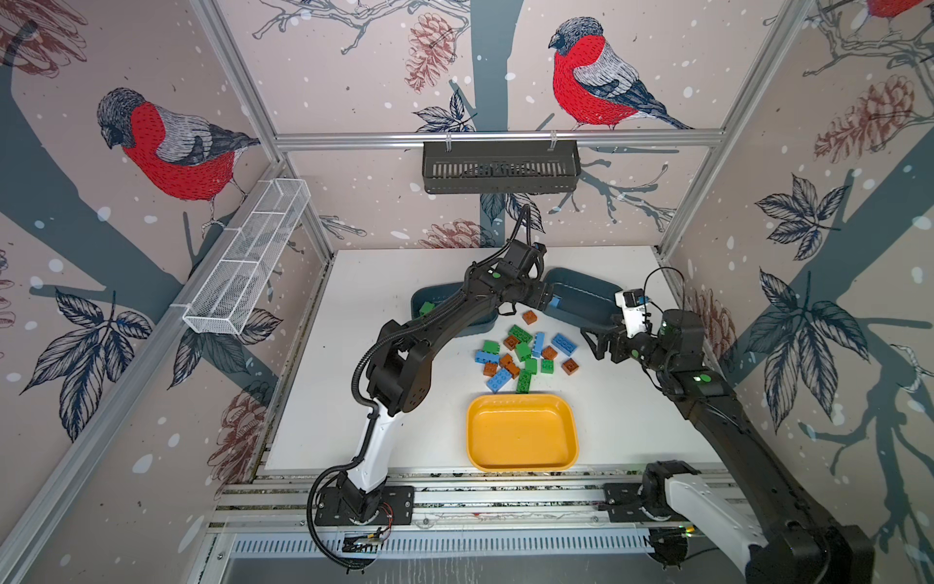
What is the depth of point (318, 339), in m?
1.027
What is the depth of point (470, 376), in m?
0.946
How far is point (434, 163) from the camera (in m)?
0.978
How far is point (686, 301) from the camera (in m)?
1.163
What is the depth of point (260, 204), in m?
0.861
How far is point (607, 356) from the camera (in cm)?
72.2
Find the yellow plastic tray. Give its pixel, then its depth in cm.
(507, 432), 84.5 cm
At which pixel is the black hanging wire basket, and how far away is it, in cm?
(475, 167), 110.2 cm
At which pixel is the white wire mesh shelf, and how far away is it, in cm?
(228, 293), 73.2 cm
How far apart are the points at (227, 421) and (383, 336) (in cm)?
52.9
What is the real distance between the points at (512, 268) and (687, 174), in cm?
73.0
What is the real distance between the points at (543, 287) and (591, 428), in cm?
36.9
